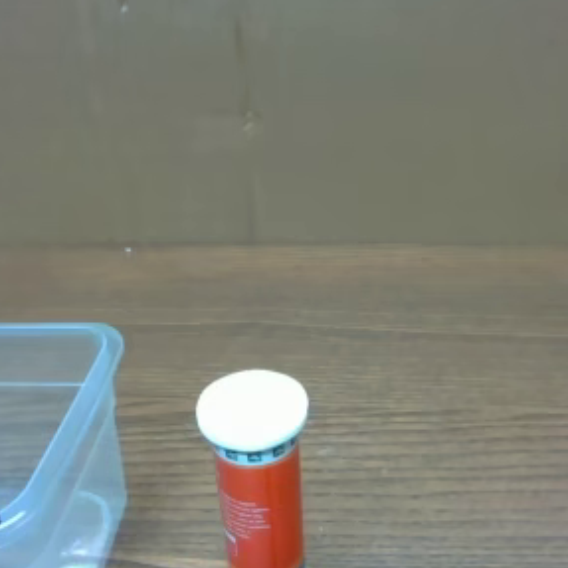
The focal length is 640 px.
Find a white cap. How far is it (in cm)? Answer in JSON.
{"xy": [252, 404], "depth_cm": 19.8}
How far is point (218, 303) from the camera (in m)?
0.540
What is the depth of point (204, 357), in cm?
46.9
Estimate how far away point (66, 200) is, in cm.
64.3
